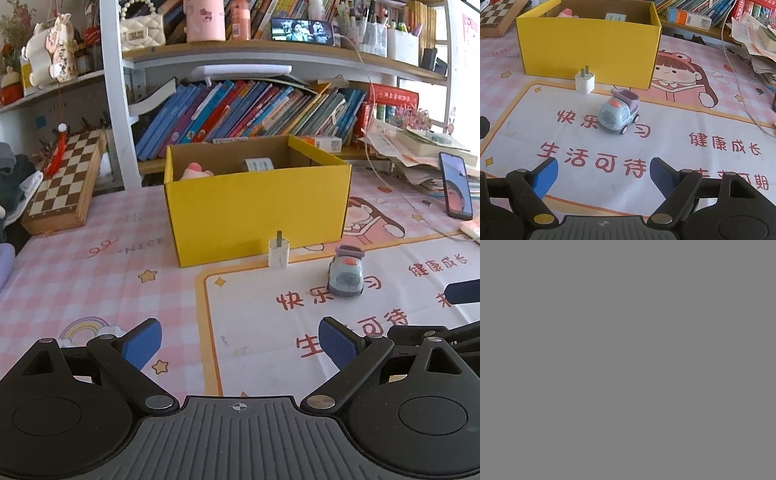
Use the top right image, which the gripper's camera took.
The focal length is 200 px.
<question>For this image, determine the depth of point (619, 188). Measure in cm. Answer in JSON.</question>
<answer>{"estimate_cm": 21.6}</answer>
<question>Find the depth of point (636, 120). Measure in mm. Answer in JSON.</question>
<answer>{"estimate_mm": 289}</answer>
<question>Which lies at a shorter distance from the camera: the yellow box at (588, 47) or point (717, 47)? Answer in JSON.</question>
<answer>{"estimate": "yellow box at (588, 47)"}</answer>
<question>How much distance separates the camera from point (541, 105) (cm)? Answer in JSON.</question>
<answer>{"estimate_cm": 29.1}</answer>
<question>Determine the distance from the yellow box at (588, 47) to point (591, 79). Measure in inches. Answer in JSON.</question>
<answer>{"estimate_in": 2.0}</answer>
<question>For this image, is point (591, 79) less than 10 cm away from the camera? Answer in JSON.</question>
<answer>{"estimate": false}</answer>
